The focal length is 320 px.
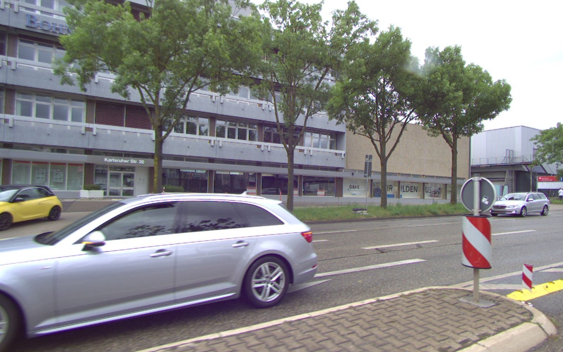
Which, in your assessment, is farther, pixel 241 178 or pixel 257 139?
pixel 241 178

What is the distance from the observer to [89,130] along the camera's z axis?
2436cm

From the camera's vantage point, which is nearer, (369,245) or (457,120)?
(369,245)

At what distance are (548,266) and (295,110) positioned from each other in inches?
544

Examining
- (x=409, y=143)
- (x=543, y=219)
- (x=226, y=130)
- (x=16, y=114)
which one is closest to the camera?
(x=543, y=219)

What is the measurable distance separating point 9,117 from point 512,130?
6411 cm

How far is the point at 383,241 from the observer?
9.36 m

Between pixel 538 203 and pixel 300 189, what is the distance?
20128mm

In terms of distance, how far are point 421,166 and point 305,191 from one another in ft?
54.6

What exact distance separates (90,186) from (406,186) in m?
37.7

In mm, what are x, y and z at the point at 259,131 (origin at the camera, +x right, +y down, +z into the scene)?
(-2203, -4344, 32854)

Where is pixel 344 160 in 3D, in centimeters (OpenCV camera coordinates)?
(710, -170, 3656)

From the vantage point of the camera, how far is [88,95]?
1000 inches

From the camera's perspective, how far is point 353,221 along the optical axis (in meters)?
15.6

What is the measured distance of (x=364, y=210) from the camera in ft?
61.8

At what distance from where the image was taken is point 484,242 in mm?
3880

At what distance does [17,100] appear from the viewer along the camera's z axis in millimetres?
23549

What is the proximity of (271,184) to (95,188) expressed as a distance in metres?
30.2

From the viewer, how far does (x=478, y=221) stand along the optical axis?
3893 millimetres

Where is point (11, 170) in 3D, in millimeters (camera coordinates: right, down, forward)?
(-19420, -413, 22954)

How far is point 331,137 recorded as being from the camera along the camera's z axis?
123 ft

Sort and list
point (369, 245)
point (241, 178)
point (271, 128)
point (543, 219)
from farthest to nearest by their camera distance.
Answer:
point (241, 178), point (271, 128), point (543, 219), point (369, 245)
